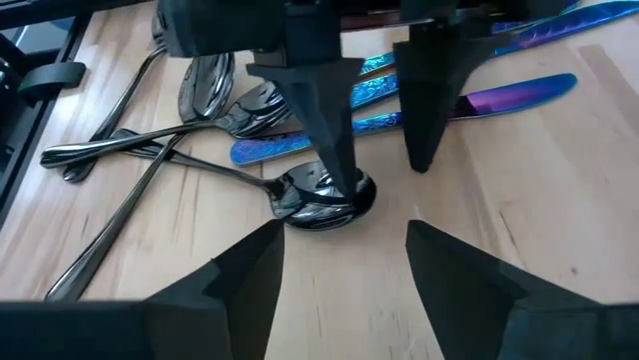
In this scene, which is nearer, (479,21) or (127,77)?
(479,21)

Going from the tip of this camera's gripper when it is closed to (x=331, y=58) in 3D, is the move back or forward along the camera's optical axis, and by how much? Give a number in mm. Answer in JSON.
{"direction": "forward", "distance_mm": 20}

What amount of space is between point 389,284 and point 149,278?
0.134 meters

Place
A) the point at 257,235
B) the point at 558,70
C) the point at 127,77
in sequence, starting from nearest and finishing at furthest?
the point at 257,235
the point at 558,70
the point at 127,77

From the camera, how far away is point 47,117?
266 millimetres

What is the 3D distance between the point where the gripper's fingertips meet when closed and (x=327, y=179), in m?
0.070

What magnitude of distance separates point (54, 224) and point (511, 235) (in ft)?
0.910

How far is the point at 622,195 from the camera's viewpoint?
6.56 inches

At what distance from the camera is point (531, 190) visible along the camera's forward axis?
0.574 feet

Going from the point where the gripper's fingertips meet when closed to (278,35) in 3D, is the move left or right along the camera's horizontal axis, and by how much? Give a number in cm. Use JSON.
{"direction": "left", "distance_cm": 2.5}

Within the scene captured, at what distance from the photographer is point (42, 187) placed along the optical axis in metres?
0.230

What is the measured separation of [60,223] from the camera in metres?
0.212

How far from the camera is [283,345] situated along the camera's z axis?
0.158 m

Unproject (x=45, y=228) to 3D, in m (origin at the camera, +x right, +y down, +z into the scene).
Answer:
(-0.180, 0.033, 0.212)

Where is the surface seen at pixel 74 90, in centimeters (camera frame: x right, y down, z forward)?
(-20.9, -7.5, 27.7)

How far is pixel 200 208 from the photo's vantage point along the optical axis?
0.202 meters

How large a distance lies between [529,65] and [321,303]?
0.202 metres

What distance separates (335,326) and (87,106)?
26.0 centimetres

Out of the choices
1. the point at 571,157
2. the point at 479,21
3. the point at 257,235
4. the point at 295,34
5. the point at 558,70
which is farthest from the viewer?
the point at 558,70

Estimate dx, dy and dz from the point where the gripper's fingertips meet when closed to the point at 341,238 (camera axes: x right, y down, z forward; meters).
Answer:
(0.002, 0.014, 0.070)

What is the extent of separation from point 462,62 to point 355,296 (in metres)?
0.126

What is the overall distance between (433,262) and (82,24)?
15.71 inches

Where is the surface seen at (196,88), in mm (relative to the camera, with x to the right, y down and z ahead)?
(-86, -63, 229)

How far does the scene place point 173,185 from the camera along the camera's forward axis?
21.3 cm

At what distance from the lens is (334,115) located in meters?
0.142

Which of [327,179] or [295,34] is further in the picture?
[327,179]

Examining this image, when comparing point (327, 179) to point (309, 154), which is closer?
point (327, 179)
